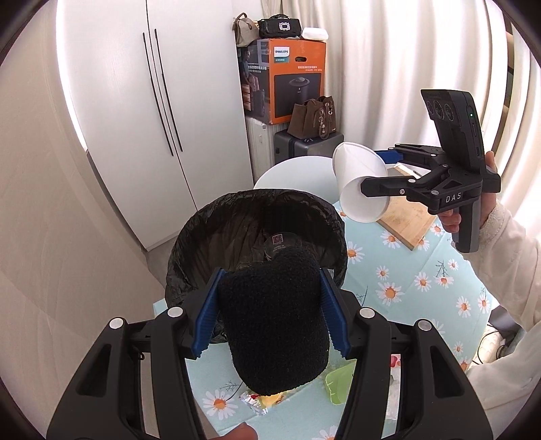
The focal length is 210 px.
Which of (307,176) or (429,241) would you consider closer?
(429,241)

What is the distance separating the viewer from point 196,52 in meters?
0.823

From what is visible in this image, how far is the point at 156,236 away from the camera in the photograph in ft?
4.580

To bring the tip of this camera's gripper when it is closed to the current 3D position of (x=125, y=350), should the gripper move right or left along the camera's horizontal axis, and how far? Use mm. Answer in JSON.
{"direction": "left", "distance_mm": 53}

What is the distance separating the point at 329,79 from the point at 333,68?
87mm

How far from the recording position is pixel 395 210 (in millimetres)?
533

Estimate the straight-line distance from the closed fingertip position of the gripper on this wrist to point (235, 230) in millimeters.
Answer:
272

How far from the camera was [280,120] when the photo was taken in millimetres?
1148

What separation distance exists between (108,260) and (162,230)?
0.802m

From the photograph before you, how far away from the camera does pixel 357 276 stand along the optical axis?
421 millimetres

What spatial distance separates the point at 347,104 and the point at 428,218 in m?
0.905

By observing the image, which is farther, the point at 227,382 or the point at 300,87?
the point at 300,87

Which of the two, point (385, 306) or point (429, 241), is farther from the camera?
point (429, 241)

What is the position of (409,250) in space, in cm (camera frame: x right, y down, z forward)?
(36.5, 8.0, 45.2)

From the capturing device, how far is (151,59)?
70.3 cm

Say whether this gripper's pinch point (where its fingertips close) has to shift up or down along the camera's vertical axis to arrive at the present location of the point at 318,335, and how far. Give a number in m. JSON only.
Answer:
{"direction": "down", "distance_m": 0.027}

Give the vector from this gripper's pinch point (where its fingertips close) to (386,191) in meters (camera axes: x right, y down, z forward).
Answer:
(0.106, -0.061, 0.036)

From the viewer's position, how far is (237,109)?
1.208 metres

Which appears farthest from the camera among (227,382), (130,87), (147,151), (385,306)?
(147,151)

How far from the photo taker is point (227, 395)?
0.263m

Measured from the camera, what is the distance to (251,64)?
97.5cm

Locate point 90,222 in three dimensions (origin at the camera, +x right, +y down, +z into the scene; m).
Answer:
(-0.693, 0.010, 0.584)

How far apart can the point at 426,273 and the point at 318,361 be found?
477mm

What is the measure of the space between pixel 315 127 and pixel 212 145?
0.660 m

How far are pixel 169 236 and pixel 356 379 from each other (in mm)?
1640

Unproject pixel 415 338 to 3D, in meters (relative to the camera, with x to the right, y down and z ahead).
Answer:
(0.055, 0.045, 0.055)

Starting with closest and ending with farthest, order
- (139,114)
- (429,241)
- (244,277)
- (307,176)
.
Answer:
(244,277)
(429,241)
(307,176)
(139,114)
